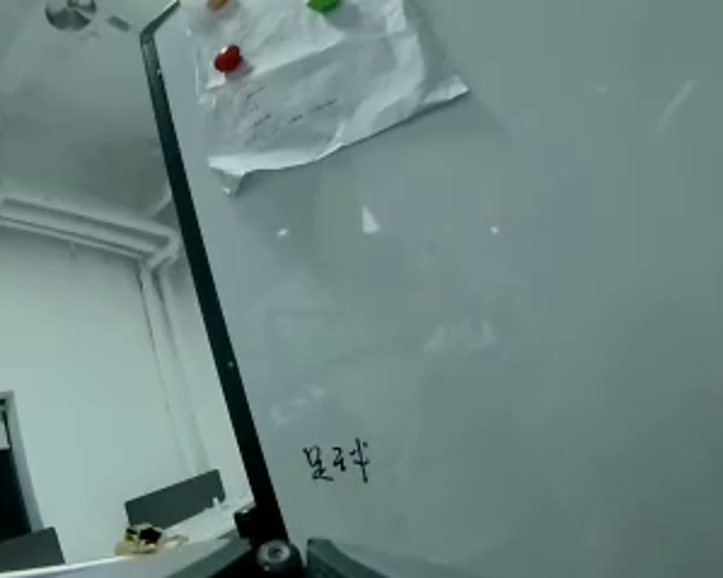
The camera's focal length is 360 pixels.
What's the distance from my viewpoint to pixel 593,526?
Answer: 0.180 m
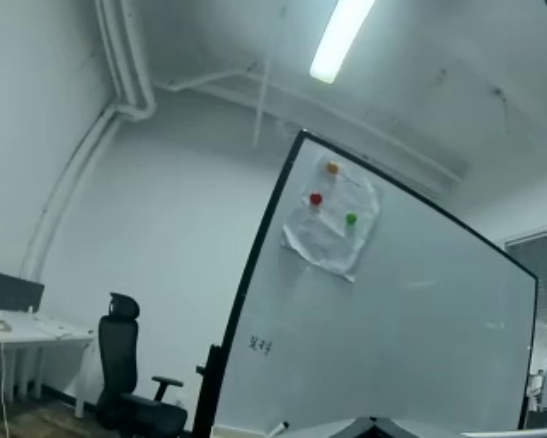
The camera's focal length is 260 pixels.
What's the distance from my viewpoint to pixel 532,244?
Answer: 1.300 m
